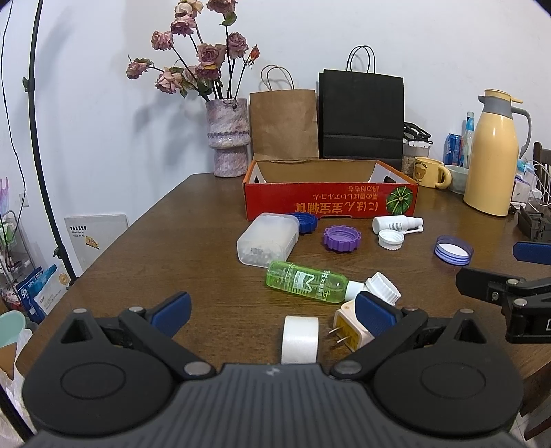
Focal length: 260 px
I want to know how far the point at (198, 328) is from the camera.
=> 23.9 cm
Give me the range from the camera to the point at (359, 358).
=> 6.4 cm
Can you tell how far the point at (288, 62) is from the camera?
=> 70.8 cm
